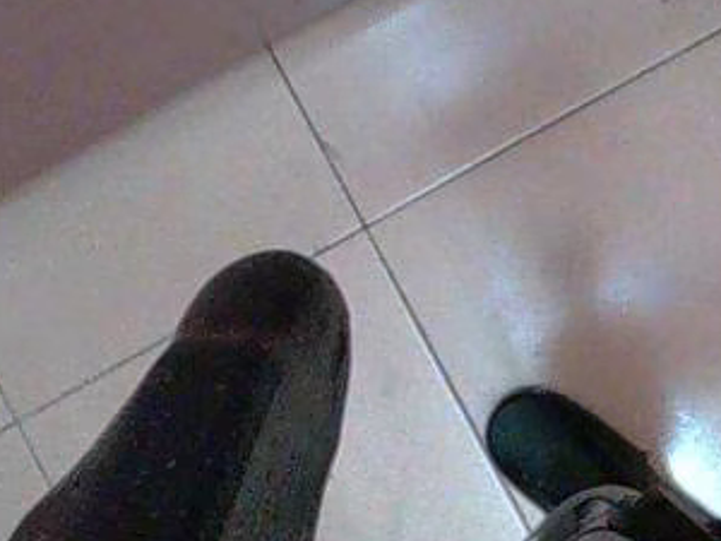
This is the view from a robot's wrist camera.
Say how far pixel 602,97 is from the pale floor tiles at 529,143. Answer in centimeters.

Around 6 cm.

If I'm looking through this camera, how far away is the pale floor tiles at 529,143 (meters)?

Around 0.65 m.

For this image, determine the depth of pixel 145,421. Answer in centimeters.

Around 7 cm.

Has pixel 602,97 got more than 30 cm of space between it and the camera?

Yes.

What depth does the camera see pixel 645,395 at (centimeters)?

Around 64 cm.

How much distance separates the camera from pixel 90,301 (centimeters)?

Around 71 cm.

